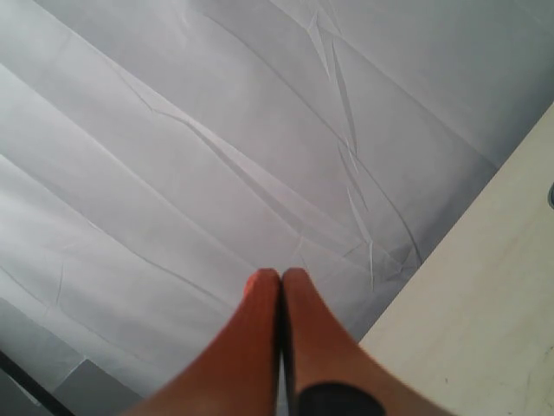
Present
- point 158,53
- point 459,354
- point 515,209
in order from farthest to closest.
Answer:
point 158,53
point 515,209
point 459,354

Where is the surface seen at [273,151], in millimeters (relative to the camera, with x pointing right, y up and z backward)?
(-5, 66, -755)

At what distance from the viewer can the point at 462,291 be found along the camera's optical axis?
21.87 inches

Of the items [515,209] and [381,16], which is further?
[381,16]

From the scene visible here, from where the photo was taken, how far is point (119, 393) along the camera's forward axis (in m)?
0.80

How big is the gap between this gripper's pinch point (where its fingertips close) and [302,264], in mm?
669

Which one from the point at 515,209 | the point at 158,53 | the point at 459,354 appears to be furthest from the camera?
the point at 158,53

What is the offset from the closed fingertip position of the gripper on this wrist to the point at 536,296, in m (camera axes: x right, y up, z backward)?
(0.264, -0.079, -0.320)

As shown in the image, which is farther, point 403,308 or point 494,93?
point 494,93

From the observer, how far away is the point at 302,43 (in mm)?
739

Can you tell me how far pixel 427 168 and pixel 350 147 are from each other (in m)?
0.14

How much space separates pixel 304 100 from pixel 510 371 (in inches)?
19.88

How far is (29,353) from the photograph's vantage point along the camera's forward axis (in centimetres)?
79.1

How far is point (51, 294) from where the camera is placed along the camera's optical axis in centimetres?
77.4

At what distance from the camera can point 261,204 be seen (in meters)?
0.77

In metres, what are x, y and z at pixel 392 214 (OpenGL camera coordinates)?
(0.211, -0.047, -0.774)

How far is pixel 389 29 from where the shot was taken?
74.1 cm

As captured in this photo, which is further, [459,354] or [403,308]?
[403,308]

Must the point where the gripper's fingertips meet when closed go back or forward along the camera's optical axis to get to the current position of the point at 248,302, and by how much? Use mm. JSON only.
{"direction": "back", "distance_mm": 25}

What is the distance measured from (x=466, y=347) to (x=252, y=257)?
0.40 m

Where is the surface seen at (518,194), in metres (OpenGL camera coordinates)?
(0.342, -0.009, -0.608)

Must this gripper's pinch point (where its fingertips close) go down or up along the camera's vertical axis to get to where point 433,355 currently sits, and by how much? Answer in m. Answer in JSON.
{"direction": "down", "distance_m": 0.168}

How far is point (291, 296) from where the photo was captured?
98 mm

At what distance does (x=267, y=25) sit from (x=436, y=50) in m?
0.30

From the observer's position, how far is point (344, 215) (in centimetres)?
77.2

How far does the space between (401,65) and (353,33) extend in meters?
0.10

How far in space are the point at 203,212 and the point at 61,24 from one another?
1.290 feet
